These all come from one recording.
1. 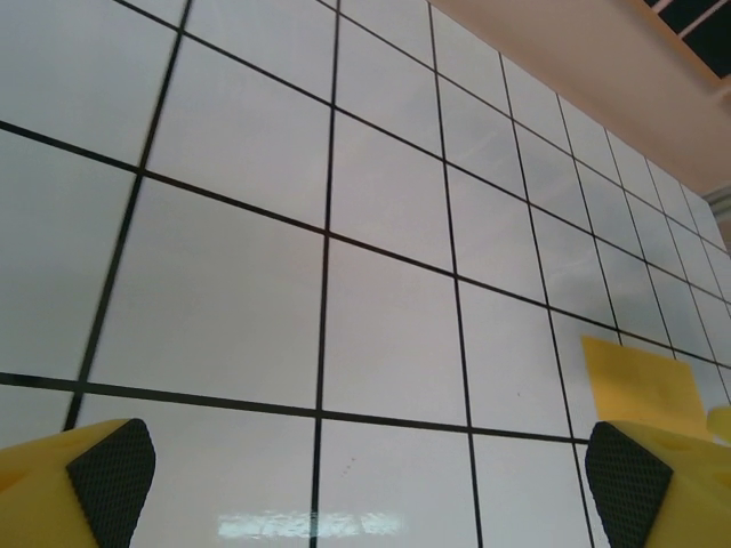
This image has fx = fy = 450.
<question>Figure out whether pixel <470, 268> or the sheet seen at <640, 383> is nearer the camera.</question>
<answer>pixel <470, 268></answer>
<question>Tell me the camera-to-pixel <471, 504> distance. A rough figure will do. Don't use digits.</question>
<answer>twenty-four centimetres</answer>
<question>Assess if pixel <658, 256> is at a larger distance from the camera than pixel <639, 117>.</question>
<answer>no</answer>
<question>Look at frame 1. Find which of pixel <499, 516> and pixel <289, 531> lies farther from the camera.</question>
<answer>pixel <499, 516></answer>
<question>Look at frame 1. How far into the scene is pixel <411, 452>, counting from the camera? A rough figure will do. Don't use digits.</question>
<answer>twenty-three centimetres</answer>
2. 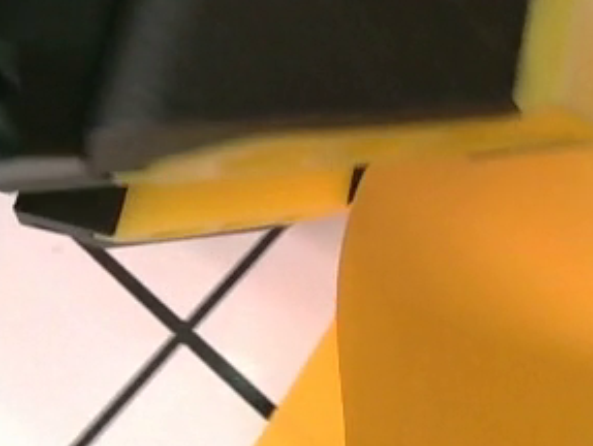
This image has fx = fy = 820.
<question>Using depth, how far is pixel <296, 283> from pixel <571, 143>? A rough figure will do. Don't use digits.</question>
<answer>twelve centimetres</answer>
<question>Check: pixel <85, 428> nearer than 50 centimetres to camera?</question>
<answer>yes</answer>
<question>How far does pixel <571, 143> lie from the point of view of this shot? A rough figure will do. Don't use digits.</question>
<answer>nine centimetres</answer>
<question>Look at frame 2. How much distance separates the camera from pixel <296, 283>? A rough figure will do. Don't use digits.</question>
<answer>twenty-one centimetres</answer>
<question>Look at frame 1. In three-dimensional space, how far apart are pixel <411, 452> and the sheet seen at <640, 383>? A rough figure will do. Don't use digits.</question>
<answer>twenty-seven centimetres</answer>
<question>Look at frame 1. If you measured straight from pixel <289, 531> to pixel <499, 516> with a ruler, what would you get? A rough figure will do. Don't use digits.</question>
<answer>thirteen centimetres</answer>
